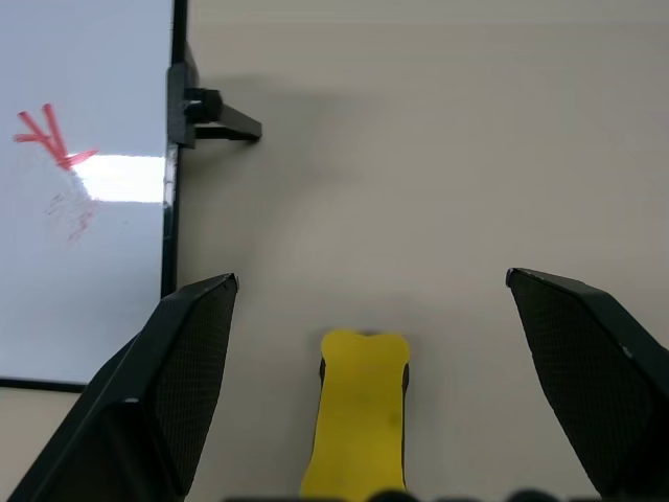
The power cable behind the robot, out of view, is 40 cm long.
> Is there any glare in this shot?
Yes, a bright patch of light reflects off the white board on the left.
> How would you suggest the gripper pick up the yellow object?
Close gently on its long sides.
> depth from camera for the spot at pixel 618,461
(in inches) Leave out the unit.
2.6
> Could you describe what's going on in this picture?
Two dark gripper fingers reach in from the bottom corners over a plain beige surface, with a yellow-topped object between them. At the left is part of a white board with a black edge, a black clip-like fitting and some red marks on it.
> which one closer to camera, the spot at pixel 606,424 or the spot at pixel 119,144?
spot at pixel 606,424
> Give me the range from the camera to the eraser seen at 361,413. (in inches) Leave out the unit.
6.5
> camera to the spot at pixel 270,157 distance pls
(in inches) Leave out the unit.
8.9
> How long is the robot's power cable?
40 cm
